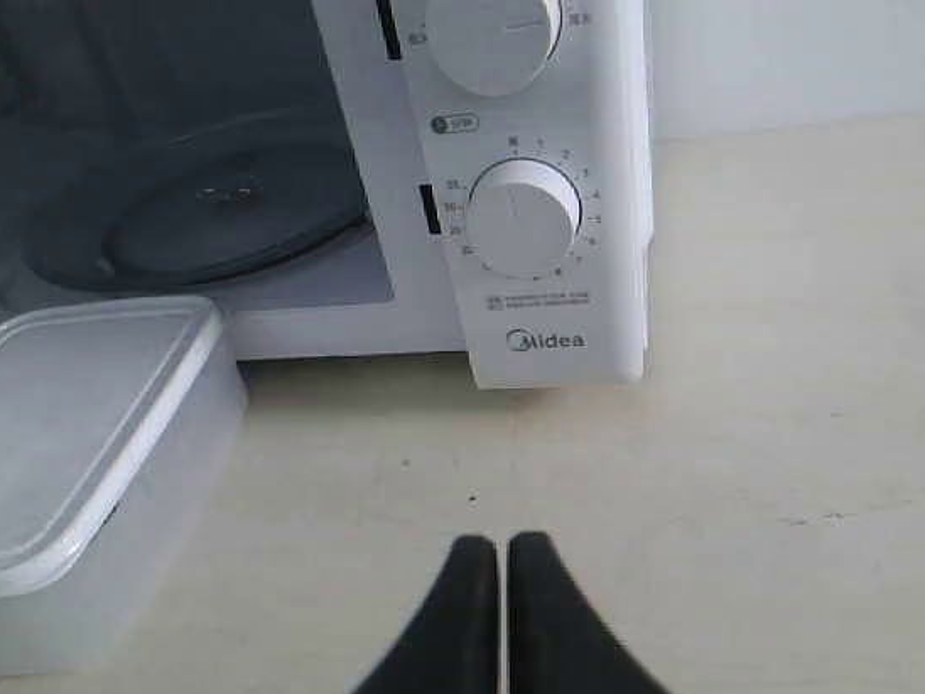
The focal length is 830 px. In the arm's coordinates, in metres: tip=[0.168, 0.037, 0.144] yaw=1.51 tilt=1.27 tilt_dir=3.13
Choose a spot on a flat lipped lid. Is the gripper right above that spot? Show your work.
Flat lipped lid: pixel (85, 458)
Spot straight below the gripper: below the image
Gap right in the image: about -0.191 m
Gap up in the image: about 0.175 m
Image right, in the arm's axes = (cos(yaw), sin(yaw)) = (cos(1.51), sin(1.51)) = (0.061, 0.998)
Image up, in the arm's axes = (-sin(yaw), cos(yaw)) = (-0.998, 0.061)
Move = gap right * image right + gap up * image up = -0.191 * (0.061, 0.998) + 0.175 * (-0.998, 0.061) = (-0.186, -0.180) m
Goal = tip + move = (0.168, 0.037) + (-0.186, -0.180) = (-0.018, -0.143) m
Length of the move = sqrt((-0.186)^2 + (-0.180)^2) = 0.259 m
Lined up (within 0.02 m)? 0.259 >= 0.02, so no
